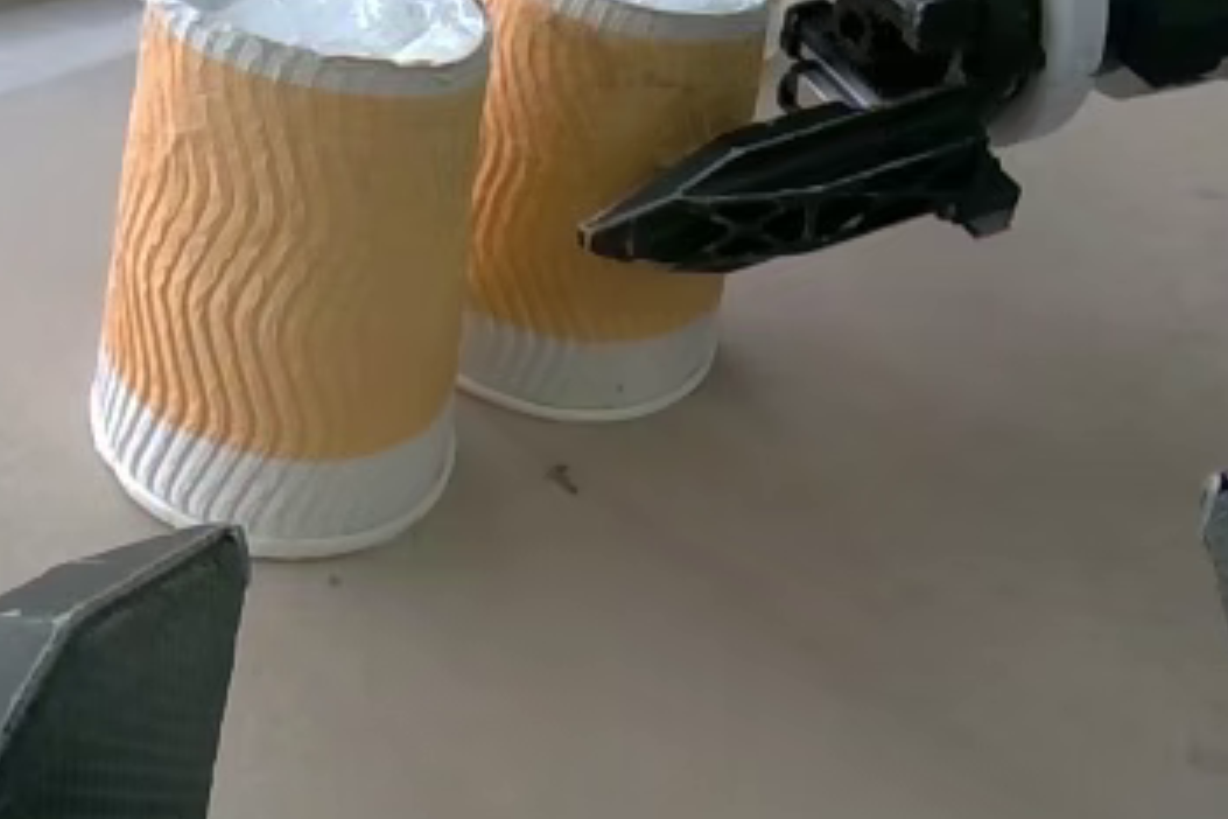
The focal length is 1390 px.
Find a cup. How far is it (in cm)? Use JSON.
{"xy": [313, 61], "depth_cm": 19.5}
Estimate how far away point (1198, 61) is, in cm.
29.0
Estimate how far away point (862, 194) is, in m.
0.261
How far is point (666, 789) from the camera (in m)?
0.213
